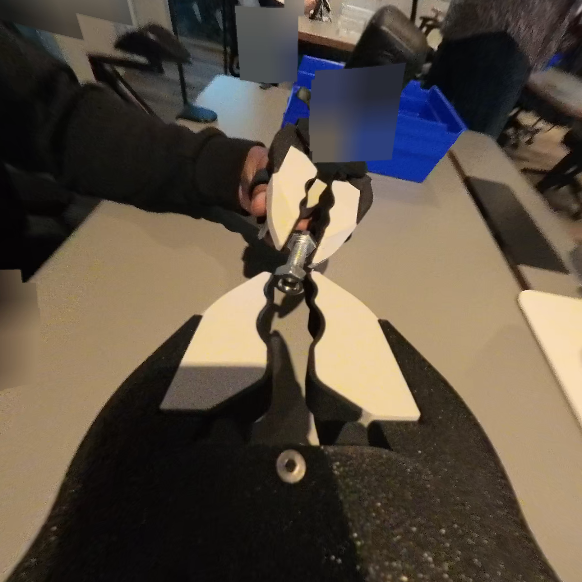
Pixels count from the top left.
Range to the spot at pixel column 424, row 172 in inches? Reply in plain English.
The spot at pixel column 424, row 172 has a depth from the camera of 18.2 in.
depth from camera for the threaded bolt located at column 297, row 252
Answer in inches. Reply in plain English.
From where the picture was taken, the threaded bolt located at column 297, row 252 is about 5.7 in away.
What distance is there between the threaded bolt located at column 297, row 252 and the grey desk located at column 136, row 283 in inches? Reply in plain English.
Going straight from the threaded bolt located at column 297, row 252 to the grey desk located at column 136, row 283 covers 8.0 in.
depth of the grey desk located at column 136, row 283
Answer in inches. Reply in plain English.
The distance from the camera to the grey desk located at column 136, row 283 is 10.3 in.
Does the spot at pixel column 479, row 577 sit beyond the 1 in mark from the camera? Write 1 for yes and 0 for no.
1
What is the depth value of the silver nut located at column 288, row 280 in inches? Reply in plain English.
Seen from the camera, the silver nut located at column 288, row 280 lies at a depth of 5.3 in.
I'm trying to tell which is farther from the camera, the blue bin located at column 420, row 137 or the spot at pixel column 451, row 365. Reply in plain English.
Of the blue bin located at column 420, row 137 and the spot at pixel column 451, row 365, the one sitting further away is the blue bin located at column 420, row 137.
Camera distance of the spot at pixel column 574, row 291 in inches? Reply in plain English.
From the lens, the spot at pixel column 574, row 291 is about 14.7 in away.
